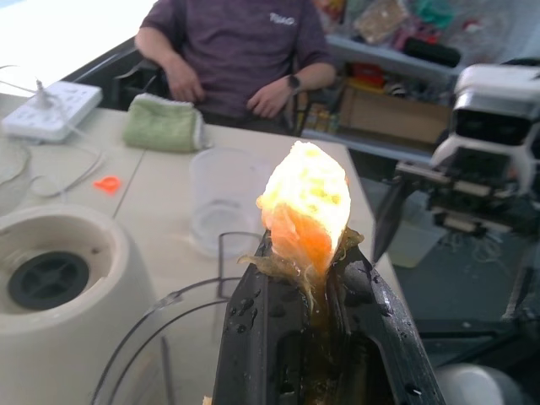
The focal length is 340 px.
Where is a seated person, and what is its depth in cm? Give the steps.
Position in the image: (232, 51)
Edges: (160, 67), (334, 67)
Size in the image = 334 - 160 = 174 px
Real size ≈ 50.4 cm
Depth = focal length * real size / size in the image = 340 * 50.4 / 174 = 98.5 cm
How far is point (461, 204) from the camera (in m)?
0.214
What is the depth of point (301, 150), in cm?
9.1
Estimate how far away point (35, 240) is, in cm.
22.0
